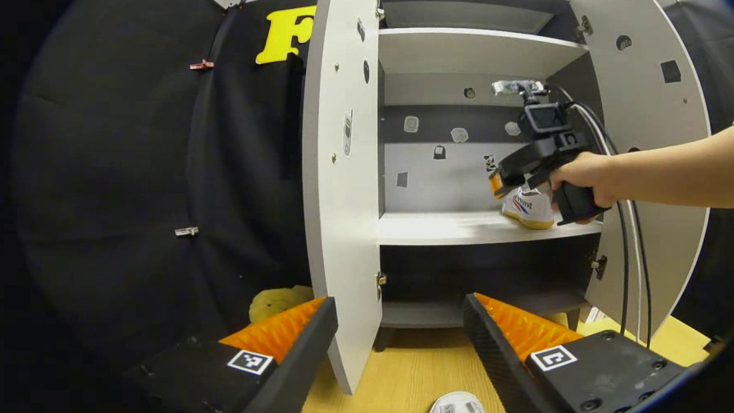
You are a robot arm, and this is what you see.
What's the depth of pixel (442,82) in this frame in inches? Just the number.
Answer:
25.1
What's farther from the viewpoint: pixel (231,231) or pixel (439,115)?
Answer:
pixel (231,231)
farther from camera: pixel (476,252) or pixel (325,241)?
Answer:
pixel (476,252)
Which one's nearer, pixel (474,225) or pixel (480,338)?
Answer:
pixel (480,338)
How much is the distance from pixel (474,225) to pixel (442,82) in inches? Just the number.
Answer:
18.0
